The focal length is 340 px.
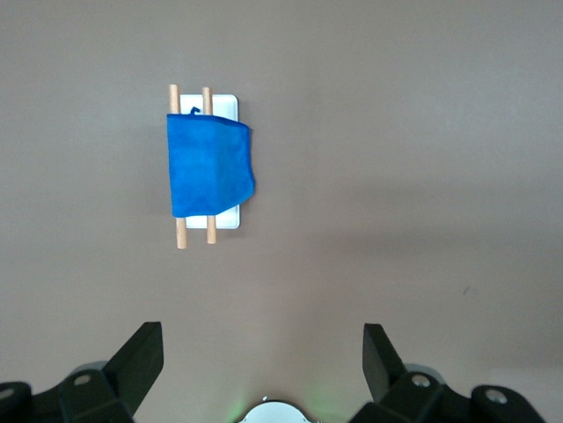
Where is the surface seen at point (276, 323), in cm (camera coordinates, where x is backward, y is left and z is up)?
(-68.8, 1.5, -21.9)

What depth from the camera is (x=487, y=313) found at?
2.223 ft

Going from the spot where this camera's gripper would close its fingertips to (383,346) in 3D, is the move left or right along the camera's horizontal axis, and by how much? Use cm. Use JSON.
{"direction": "right", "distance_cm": 4.8}

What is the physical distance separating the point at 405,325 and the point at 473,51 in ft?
1.72

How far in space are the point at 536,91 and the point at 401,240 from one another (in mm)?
351

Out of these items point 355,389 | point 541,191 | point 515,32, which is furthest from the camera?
point 355,389

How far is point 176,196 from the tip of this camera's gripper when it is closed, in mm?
384

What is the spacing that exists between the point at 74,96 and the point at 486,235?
80.9 centimetres

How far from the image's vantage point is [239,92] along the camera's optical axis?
60.6cm

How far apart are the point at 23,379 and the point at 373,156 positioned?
85.4 centimetres

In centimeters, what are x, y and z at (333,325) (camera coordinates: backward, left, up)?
(-68.6, -10.0, -22.2)

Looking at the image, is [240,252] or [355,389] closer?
[240,252]

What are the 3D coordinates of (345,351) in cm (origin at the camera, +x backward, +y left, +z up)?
(-69.7, -12.5, -27.8)

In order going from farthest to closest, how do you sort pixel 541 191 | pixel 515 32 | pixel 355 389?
pixel 355 389 > pixel 541 191 > pixel 515 32

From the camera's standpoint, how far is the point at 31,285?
2.226ft

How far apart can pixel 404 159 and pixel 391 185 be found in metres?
0.05

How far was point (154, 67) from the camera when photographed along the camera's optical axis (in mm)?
600

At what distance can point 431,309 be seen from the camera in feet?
2.22

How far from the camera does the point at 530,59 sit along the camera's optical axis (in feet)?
1.93

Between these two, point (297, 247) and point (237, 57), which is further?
point (297, 247)

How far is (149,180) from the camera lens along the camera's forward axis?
63.8 centimetres

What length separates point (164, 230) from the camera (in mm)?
655

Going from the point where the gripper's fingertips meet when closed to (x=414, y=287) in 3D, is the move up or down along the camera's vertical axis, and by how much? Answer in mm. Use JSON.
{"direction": "down", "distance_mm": 80}

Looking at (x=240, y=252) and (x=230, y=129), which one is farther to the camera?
(x=240, y=252)

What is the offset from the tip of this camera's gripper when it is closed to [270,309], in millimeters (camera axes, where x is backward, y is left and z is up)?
(-518, 17, -127)

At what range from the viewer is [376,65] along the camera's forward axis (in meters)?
0.59

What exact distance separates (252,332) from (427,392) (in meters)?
0.63
